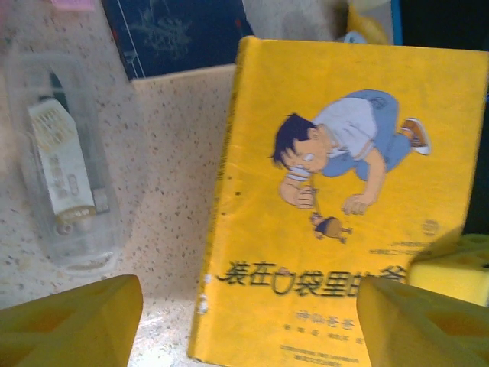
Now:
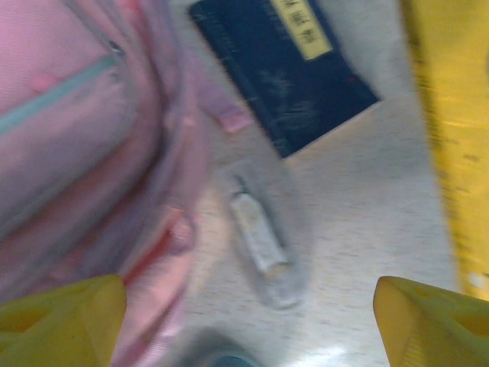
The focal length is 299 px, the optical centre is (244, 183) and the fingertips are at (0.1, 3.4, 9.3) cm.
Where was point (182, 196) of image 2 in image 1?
out of view
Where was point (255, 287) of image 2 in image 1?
[42, 234]
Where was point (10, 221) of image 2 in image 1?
out of view
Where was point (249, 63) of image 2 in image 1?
out of view
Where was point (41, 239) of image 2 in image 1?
out of view
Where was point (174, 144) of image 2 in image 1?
out of view
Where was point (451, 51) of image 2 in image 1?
out of view
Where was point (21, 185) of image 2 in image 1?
out of view
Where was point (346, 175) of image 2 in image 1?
[205, 127]
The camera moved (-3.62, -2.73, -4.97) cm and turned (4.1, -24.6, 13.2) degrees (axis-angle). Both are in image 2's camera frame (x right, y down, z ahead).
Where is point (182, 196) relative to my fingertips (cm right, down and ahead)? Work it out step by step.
Match in image 1: out of view, so can't triangulate
Depth by eye ≈ 19.6 cm
Right of the camera = (x - centre x) * depth / focal length = (182 - 244) * 19.6 / 299 = -4.1 cm
Down from the camera = (y - centre y) * depth / focal length = (196 - 183) * 19.6 / 299 = 0.9 cm
From the fingertips = (right, down, depth) - fingertips = (-4.1, 0.9, 19.6) - (0.1, 3.4, 9.3) = (-4.2, -2.5, 10.3) cm
Would the fingertips close on that exact spot? no
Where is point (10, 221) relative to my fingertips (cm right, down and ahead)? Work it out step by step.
Match in image 1: out of view, so can't triangulate
Depth by eye ≈ 17.2 cm
Right of the camera ≈ -13.7 cm
Down from the camera ≈ 2.2 cm
From the fingertips = (right, down, depth) - fingertips = (-13.7, 2.2, 17.2) - (0.1, 3.4, 9.3) = (-13.8, -1.2, 7.9) cm
Would the fingertips close on that exact spot? no
